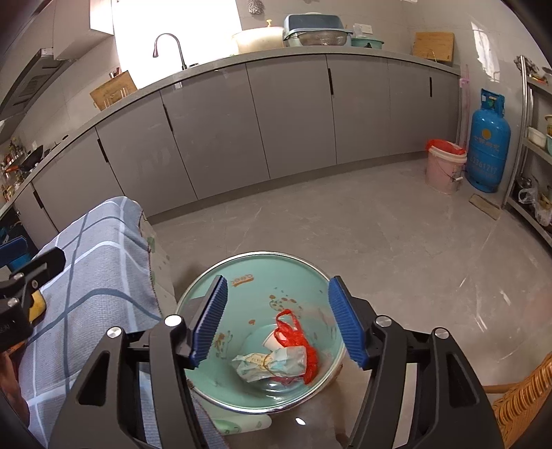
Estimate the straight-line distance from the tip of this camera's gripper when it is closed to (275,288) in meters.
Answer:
0.237

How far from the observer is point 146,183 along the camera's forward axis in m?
1.004

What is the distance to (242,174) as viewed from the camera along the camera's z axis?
1.115 m

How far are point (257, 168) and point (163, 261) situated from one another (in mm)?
735

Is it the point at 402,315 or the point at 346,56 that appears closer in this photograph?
the point at 402,315

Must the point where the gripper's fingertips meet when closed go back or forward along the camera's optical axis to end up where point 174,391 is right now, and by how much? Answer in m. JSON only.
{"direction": "back", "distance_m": 0.088}

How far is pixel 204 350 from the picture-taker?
0.069 metres

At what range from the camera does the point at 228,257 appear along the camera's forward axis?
0.890 metres

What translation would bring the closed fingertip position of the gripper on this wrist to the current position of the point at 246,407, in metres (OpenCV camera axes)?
(-0.032, 0.150, 0.031)

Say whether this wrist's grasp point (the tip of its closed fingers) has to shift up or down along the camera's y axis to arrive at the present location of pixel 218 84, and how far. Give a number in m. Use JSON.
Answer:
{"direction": "up", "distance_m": 0.694}

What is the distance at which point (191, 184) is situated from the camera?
3.550 feet

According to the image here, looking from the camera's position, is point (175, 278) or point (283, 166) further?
point (283, 166)

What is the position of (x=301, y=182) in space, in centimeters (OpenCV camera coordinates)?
(14.6, -26.3, 122.9)

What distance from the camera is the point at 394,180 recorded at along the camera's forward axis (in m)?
1.113

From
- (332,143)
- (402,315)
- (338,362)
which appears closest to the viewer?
(338,362)

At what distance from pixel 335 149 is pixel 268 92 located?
0.495 metres

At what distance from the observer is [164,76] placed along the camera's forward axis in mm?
1061

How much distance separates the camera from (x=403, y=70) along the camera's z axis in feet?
2.794

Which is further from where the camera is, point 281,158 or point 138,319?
point 281,158

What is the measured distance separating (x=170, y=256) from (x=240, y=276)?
2.592 ft

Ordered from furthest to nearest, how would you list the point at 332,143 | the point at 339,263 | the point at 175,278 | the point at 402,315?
the point at 332,143 → the point at 175,278 → the point at 339,263 → the point at 402,315

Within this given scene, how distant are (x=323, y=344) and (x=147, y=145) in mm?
1117

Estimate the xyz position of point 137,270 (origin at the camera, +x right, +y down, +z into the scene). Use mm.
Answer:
(-207, 65, 265)

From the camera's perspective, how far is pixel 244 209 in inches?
44.46

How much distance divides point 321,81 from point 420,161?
93.9cm

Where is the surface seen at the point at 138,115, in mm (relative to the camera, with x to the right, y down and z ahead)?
(-681, -549, 776)

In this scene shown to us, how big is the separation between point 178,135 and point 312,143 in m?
0.697
